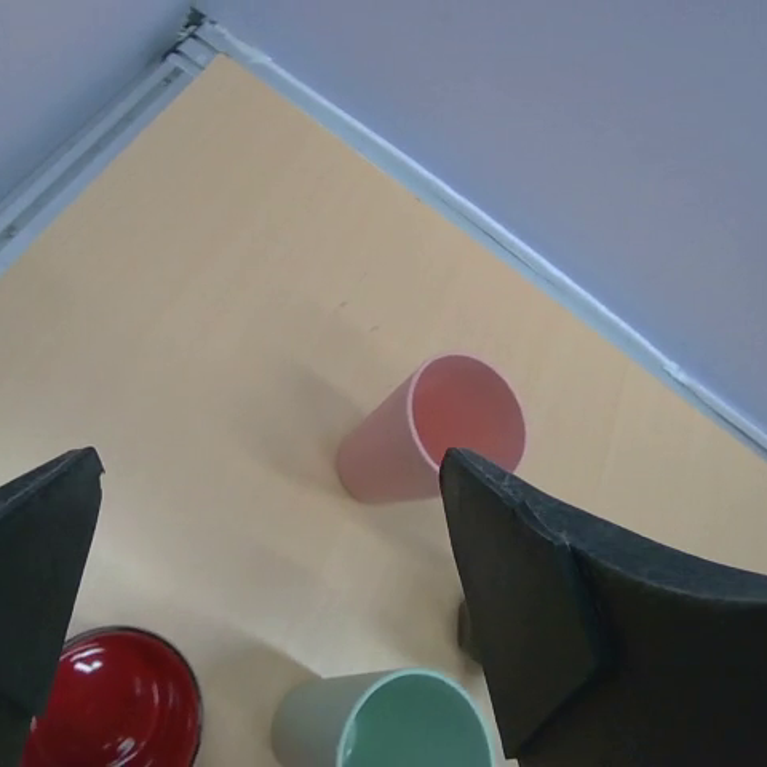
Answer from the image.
L/R of the red mug at pixel [115, 703] w.r.t. gripper: left
the sage-green tumbler at pixel [395, 727] from gripper fingertips: 10.9 inches
